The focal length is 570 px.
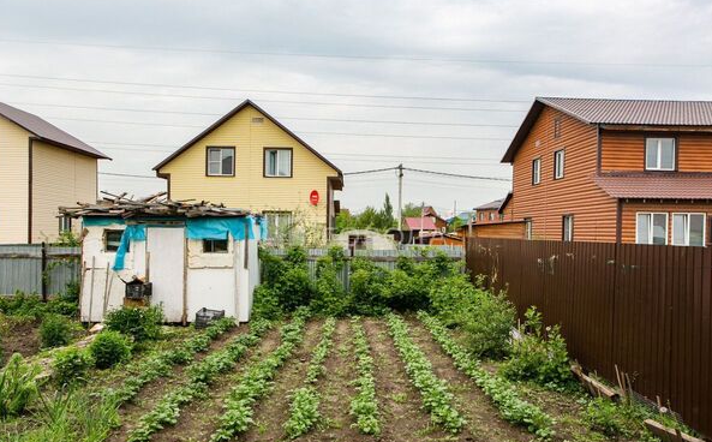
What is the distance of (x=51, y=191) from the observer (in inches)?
948

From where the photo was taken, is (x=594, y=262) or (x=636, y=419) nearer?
(x=636, y=419)

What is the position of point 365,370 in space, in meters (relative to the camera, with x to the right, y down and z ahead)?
(0.14, 2.11, 8.10)

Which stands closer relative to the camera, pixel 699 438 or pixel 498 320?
pixel 699 438

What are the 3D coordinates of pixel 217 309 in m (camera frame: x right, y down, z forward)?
(-3.03, 1.94, 12.61)

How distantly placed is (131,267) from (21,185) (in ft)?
42.2

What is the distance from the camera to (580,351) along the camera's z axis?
8.08m

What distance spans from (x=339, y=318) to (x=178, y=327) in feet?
12.1

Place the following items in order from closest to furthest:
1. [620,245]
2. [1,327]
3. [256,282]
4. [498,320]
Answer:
[620,245] < [498,320] < [1,327] < [256,282]

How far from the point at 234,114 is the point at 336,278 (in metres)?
12.0

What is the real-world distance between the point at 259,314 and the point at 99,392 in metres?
6.28

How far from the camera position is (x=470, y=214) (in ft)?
104

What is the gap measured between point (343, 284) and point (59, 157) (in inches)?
647

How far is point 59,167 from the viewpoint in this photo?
81.8ft

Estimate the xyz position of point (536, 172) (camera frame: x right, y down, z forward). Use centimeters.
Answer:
(820, -221, 2608)

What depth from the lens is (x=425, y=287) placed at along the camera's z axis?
1435 centimetres

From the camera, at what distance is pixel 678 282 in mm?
5756

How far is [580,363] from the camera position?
26.6 ft

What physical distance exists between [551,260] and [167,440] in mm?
6412

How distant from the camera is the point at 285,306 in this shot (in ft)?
46.3

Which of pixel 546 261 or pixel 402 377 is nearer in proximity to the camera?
pixel 402 377

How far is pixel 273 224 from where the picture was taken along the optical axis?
23.7 meters

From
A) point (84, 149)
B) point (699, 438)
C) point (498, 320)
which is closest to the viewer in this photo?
point (699, 438)
